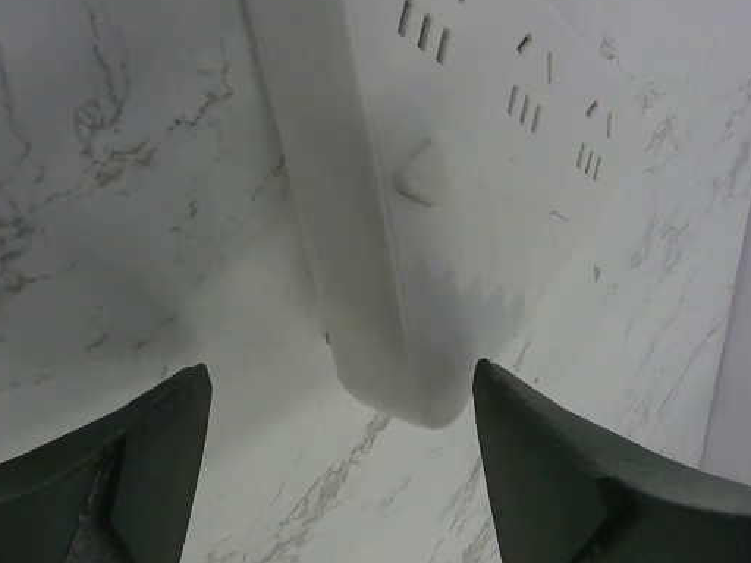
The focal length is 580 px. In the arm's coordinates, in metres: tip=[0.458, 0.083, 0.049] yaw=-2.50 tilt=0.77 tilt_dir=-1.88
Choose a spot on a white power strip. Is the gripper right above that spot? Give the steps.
White power strip: pixel (456, 131)
Going straight down, the gripper lands at: (271, 331)
Offset right in the picture ≈ 0.029 m
Offset up in the picture ≈ 0.061 m
Picture right, in the arm's axes = (cos(yaw), sin(yaw)) = (cos(-2.50), sin(-2.50)) = (-0.801, -0.598)
Picture up, in the arm's axes = (-sin(yaw), cos(yaw)) = (0.598, -0.801)
Move = offset right · picture right + offset up · picture up = 0.029 · (-0.801, -0.598) + 0.061 · (0.598, -0.801) = (0.013, -0.066) m
Goal = tip + move = (0.458, 0.083) + (0.013, -0.066) = (0.471, 0.017) m
Distance to move = √(0.013² + (-0.066)²) = 0.067 m
Lined up (within 0.02 m)? 0.067 ≥ 0.02, so no
